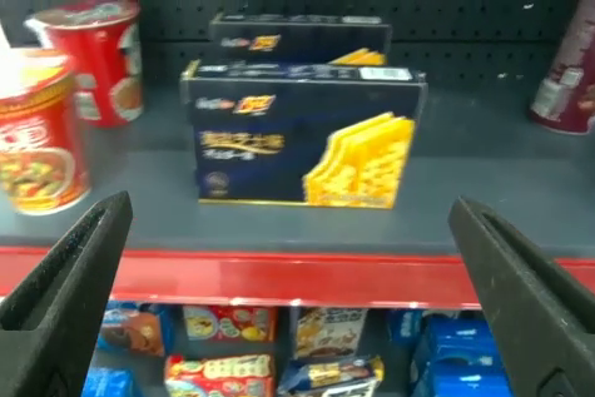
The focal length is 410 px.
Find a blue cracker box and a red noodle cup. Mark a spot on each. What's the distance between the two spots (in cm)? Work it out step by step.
Blue cracker box: at (303, 127), depth ≈ 26.4 cm
Red noodle cup: at (14, 108), depth ≈ 24.4 cm
Difference across the image ≈ 17.7 cm
Depth difference = 26.4 - 24.4 = 2.0 cm
Total distance = √(difference across the image² + depth difference²) = √(17.7² + 2.0²) = 17.8 cm
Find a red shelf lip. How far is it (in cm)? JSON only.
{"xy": [164, 276], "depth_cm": 27.5}
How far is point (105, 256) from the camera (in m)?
0.107
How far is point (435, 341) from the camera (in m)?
0.529
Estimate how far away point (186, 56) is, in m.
0.471
